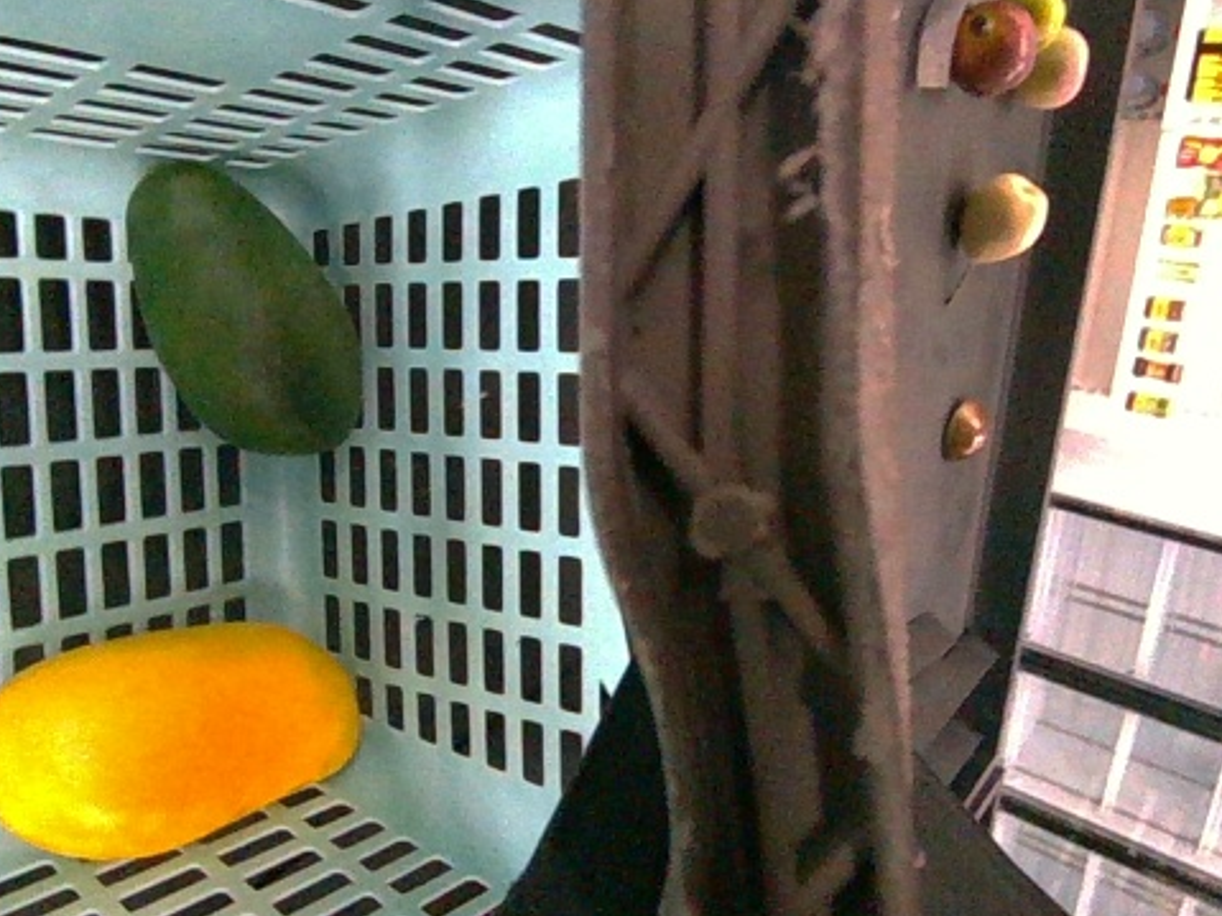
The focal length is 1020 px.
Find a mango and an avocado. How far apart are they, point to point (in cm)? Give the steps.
Mango: at (159, 738), depth ≈ 29.8 cm
Avocado: at (246, 304), depth ≈ 30.4 cm
Gap in the image plane ≈ 13.0 cm
Depth gap = 30.4 - 29.8 = 0.6 cm
Distance = √(gap in the image plane² + depth gap²) = √(13.0² + 0.6²) = 13.0 cm
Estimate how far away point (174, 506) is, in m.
0.344
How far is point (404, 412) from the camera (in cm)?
32.8
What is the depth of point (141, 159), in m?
0.307
